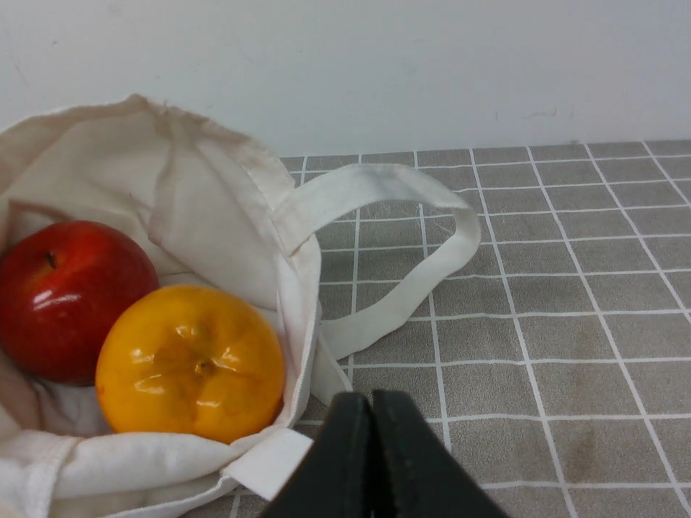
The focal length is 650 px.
closer to camera (the point at (x=137, y=46) vs the point at (x=455, y=318)) ... point at (x=455, y=318)
camera distance the point at (x=150, y=44) minus the point at (x=411, y=242) (cm) ... 7.3
closer: the point at (x=328, y=160) or the point at (x=358, y=221) ... point at (x=358, y=221)
depth of the point at (x=656, y=129) (cm) ... 49.7
est. distance the point at (x=656, y=129) to the point at (x=411, y=242) (cm) ... 23.1
